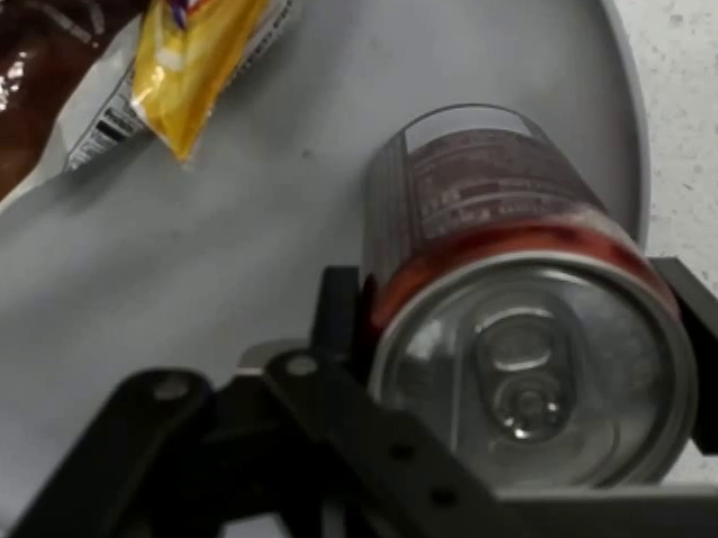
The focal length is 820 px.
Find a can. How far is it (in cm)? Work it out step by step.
Location: (525, 326)
Opposite edges: (369, 303), (669, 289)
Apparent size = √((669 - 369)² + (303 - 289)²) = 300 px
Real size ≈ 5.1 cm
Distance from the camera = focal length × real size / apparent size = 820 × 5.1 / 300 = 13.9 cm
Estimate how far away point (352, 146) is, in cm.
23.2
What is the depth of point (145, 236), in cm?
24.9
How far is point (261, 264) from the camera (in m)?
0.248
